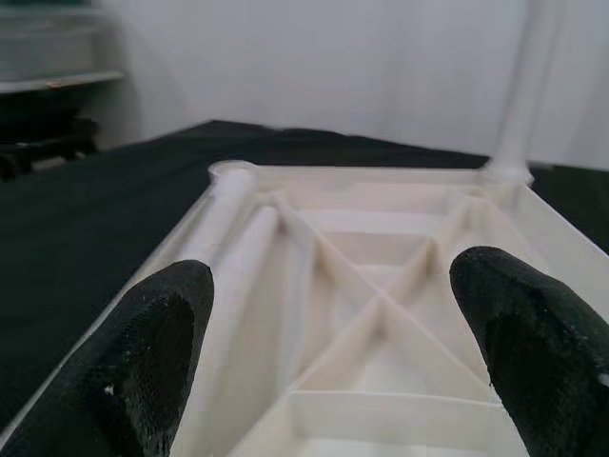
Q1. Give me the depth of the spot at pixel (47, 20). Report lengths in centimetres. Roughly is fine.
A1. 78

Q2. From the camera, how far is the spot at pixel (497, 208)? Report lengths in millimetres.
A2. 358

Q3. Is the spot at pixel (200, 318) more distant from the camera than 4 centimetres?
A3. yes

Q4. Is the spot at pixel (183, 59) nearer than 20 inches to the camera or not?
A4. no

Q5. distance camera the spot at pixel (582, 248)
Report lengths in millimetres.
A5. 279

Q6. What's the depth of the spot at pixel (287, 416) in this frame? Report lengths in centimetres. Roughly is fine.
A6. 17

